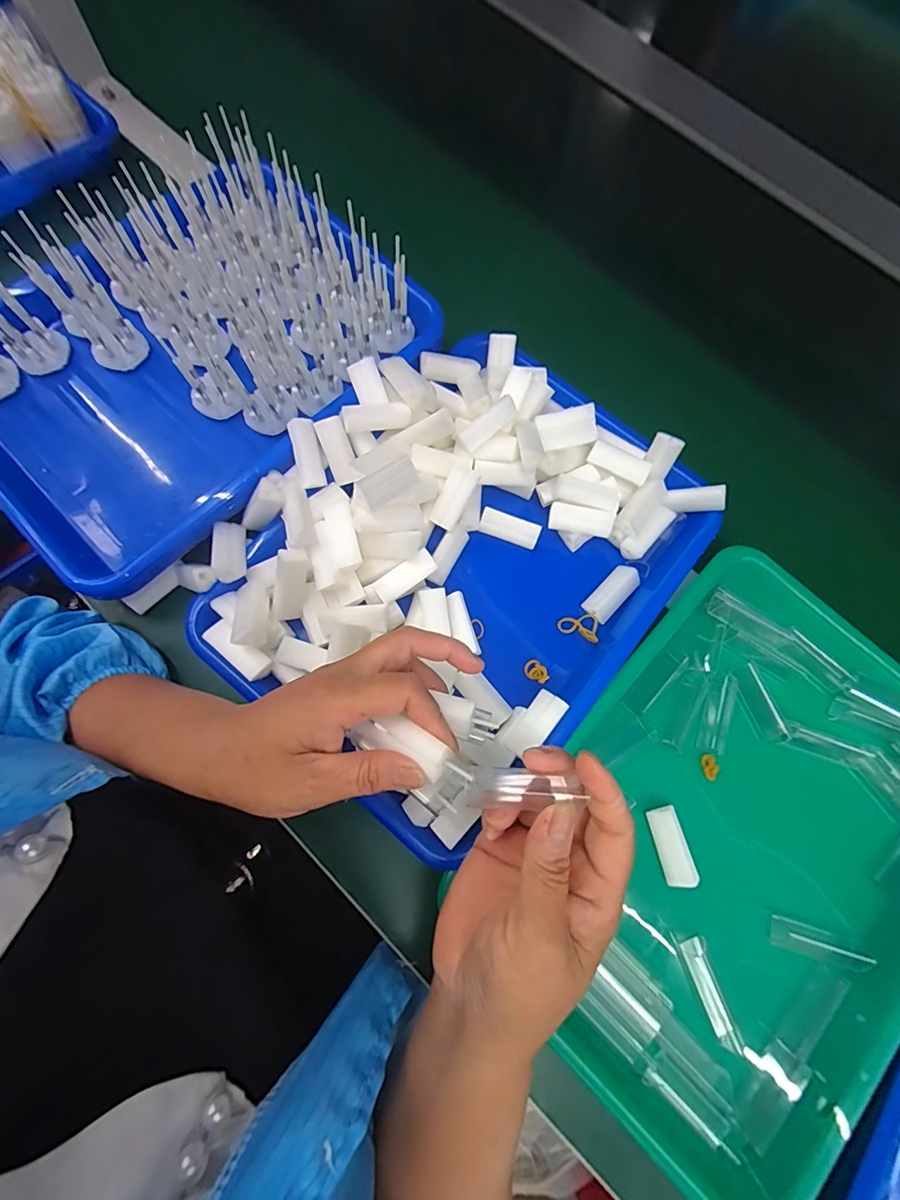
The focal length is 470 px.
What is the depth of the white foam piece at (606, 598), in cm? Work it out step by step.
Edges: (635, 568), (590, 616)
Actual size ≈ 4.9 cm
Size in pixels = √((635 - 590)² + (616 - 568)²) = 66 px
Distance from the camera = focal length × actual size / size in pixels = 470 × 4.9 / 66 = 34.9 cm
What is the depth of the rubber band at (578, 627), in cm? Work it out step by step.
Edges: (556, 625), (599, 639)
Actual size ≈ 3.3 cm
Size in pixels = √((599 - 556)² + (639 - 625)²) = 45 px
Distance from the camera = focal length × actual size / size in pixels = 470 × 3.3 / 45 = 34.5 cm
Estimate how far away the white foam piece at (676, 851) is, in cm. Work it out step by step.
Edges: (658, 807), (685, 889)
Actual size ≈ 5.6 cm
Size in pixels = √((685 - 658)² + (889 - 807)²) = 86 px
Distance from the camera = focal length × actual size / size in pixels = 470 × 5.6 / 86 = 30.6 cm
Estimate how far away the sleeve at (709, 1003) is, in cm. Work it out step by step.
Edges: (687, 938), (735, 1055)
Actual size ≈ 8.0 cm
Size in pixels = √((735 - 687)² + (1055 - 938)²) = 126 px
Distance from the camera = focal length × actual size / size in pixels = 470 × 8.0 / 126 = 29.8 cm
